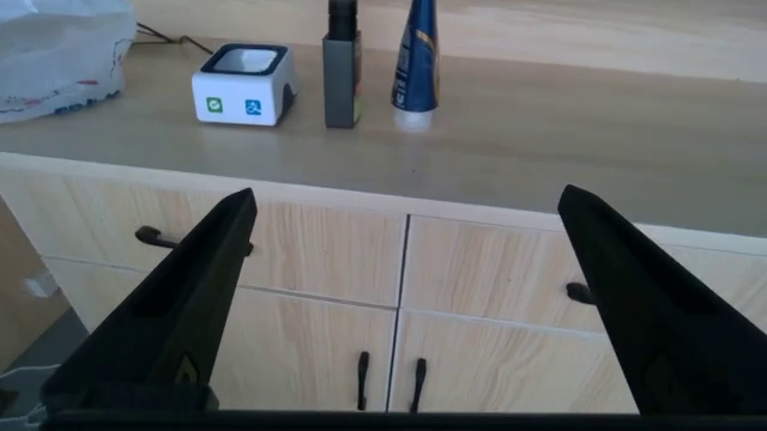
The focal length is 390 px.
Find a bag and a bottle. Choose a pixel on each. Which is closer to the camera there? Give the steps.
Bag: pixel (46, 31), depth ≈ 53.8 cm
Bottle: pixel (342, 42), depth ≈ 40.5 cm
Compare the depths: 40.5 < 53.8
Closer to the camera: bottle
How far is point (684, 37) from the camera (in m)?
0.632
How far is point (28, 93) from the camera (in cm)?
40.4
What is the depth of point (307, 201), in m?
0.335
